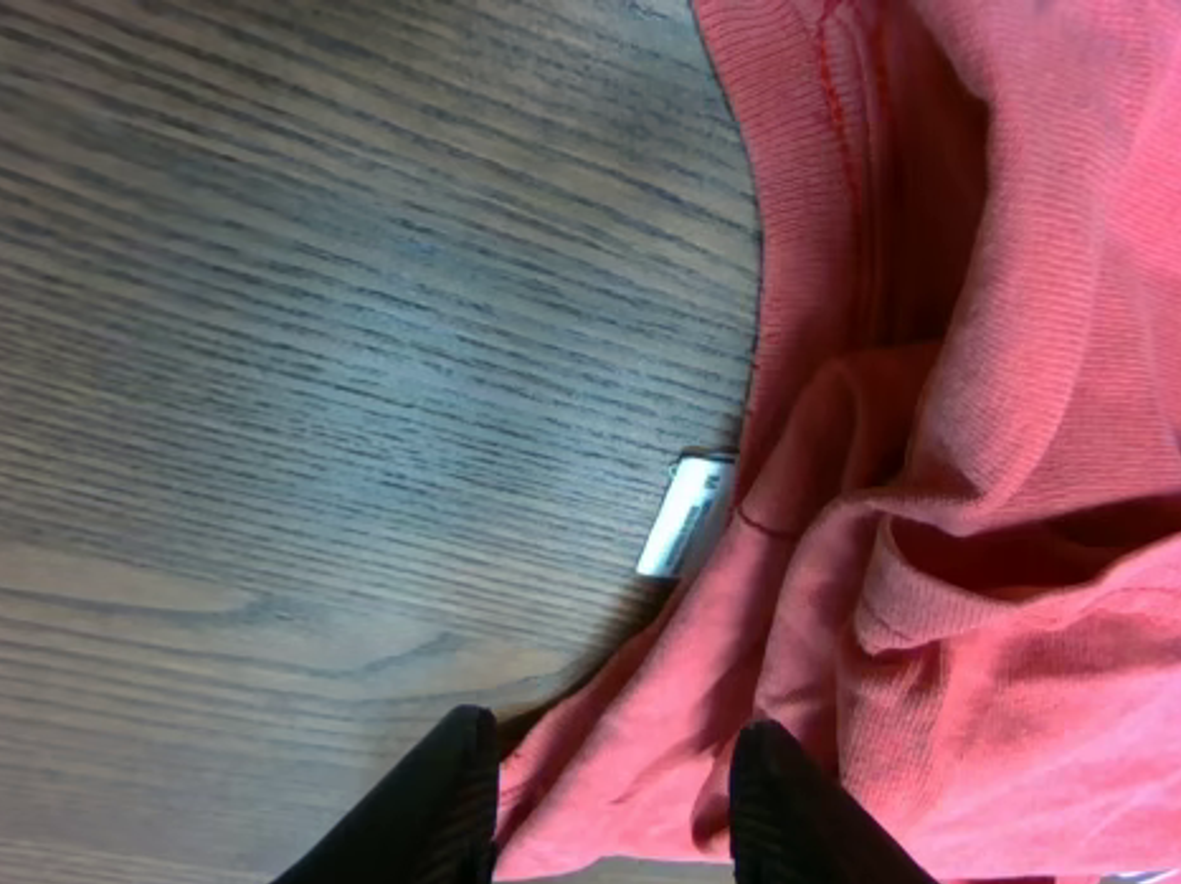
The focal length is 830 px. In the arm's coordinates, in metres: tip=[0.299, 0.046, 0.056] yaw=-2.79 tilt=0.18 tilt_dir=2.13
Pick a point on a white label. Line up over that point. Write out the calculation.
White label: pixel (688, 523)
Spot straight below the gripper: (603, 428)
Offset right in the image ≈ 0.016 m
Offset up in the image ≈ -0.023 m
Image right, in the arm's axes = (cos(yaw), sin(yaw)) = (cos(-2.79), sin(-2.79)) = (-0.939, -0.344)
Image up, in the arm's axes = (-sin(yaw), cos(yaw)) = (0.344, -0.939)
Move = offset right × image right + offset up × image up = 0.016 × (-0.939, -0.344) + (-0.023) × (0.344, -0.939) = (-0.023, 0.016) m
New position = tip + move = (0.299, 0.046) + (-0.023, 0.016) = (0.276, 0.062) m
Length of the move = √((-0.023)² + 0.016²) = 0.028 m
Lined up to begin with (within 0.02 m)? 0.028 ≥ 0.02, so no
